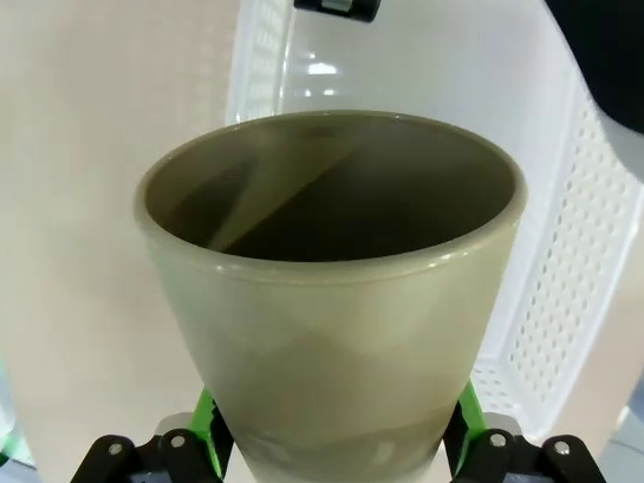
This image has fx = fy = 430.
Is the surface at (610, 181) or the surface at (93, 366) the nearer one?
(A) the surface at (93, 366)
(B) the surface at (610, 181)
(B) the surface at (610, 181)
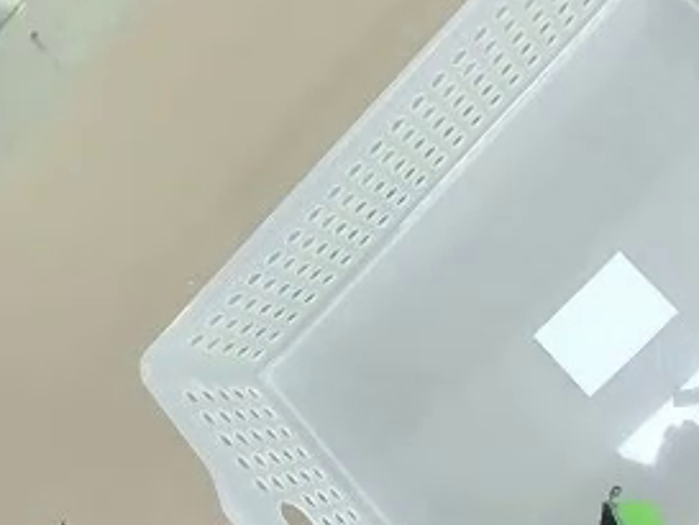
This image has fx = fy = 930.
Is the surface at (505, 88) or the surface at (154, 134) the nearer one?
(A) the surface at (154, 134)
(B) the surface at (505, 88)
(B) the surface at (505, 88)
